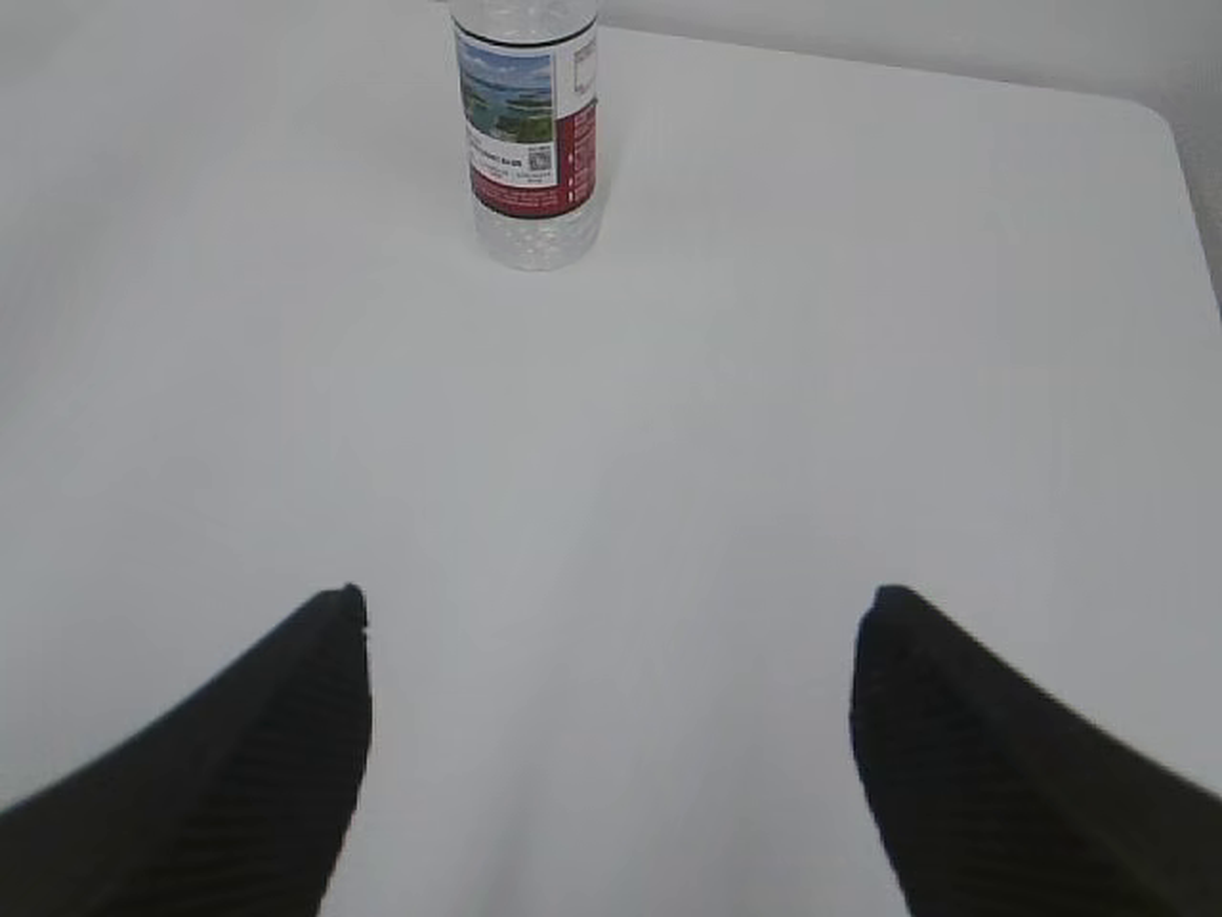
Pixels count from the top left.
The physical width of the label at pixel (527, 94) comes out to 6 cm.
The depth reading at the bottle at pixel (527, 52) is 39 cm.
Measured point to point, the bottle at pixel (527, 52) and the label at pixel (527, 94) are 2 cm apart.
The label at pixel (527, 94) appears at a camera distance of 40 cm.
